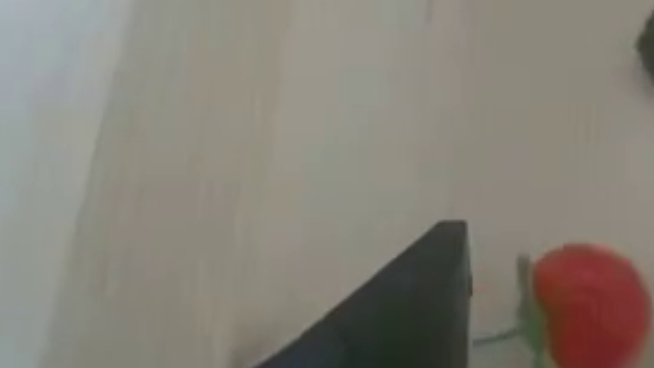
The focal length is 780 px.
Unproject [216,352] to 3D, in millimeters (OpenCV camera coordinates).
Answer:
(-23, 36, 178)

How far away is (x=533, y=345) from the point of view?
14.9 centimetres

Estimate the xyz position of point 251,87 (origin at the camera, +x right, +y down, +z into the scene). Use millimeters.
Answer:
(-17, -24, 197)

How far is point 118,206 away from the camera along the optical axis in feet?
0.653

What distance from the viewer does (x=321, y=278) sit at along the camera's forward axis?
17.5 centimetres

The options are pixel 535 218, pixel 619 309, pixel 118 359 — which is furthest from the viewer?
pixel 118 359

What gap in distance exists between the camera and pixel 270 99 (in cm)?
19.4

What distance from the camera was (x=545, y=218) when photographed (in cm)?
16.1

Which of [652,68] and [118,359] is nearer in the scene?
[652,68]

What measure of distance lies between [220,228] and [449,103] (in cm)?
6.0

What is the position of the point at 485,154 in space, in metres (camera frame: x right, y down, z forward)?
(0.036, -0.007, 0.170)

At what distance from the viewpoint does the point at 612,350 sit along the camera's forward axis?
14.0 cm

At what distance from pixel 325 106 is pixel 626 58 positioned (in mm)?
71

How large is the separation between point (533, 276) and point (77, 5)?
0.145 meters

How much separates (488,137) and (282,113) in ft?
0.166

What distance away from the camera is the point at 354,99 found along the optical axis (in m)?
0.186

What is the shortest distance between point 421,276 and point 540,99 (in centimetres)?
9.4

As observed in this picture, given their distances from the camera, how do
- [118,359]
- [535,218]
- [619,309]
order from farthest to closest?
[118,359], [535,218], [619,309]

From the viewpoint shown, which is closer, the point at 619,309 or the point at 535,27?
the point at 619,309

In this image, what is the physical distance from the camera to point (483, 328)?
6.26 inches

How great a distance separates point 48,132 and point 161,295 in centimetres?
5.6

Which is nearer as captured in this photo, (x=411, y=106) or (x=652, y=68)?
(x=652, y=68)

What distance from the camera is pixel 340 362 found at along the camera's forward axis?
2.78 inches
